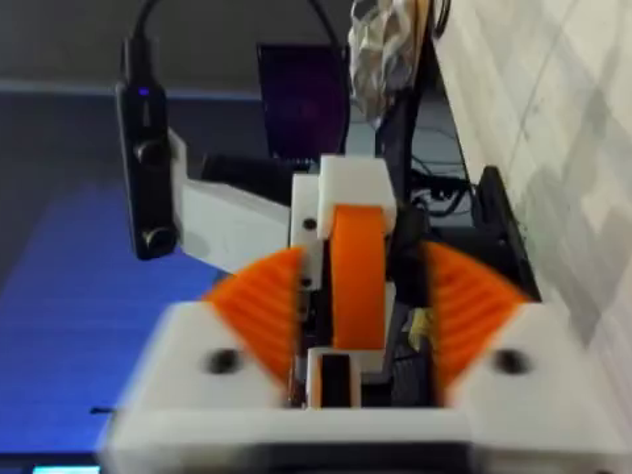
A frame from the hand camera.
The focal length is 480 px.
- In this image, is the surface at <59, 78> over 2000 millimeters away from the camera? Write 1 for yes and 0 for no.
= 1
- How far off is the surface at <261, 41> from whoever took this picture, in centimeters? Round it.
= 293
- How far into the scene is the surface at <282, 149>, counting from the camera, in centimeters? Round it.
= 204
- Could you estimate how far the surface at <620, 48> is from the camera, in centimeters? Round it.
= 27
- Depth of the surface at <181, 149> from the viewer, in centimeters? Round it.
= 32
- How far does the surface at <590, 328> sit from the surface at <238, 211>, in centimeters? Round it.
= 24
